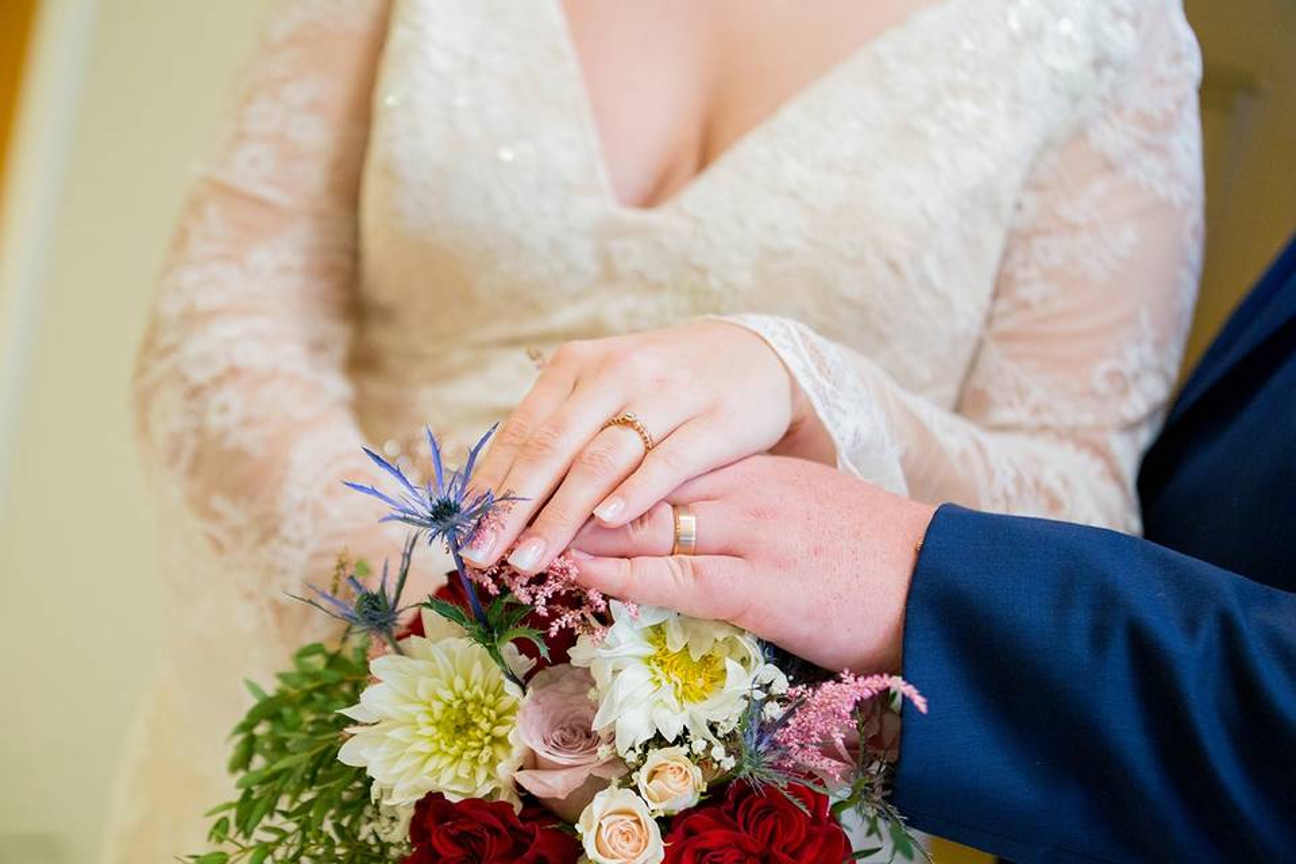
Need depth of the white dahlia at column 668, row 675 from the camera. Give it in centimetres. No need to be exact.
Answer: Approximately 79 cm.
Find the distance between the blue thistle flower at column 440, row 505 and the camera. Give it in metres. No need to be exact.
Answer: Approximately 0.77 m.
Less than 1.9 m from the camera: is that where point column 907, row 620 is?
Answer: Yep.
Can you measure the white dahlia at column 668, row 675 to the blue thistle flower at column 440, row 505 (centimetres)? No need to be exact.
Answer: Approximately 12 cm.
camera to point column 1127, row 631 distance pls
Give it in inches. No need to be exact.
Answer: Approximately 32 in.
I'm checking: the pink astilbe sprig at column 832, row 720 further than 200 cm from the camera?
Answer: Nope.
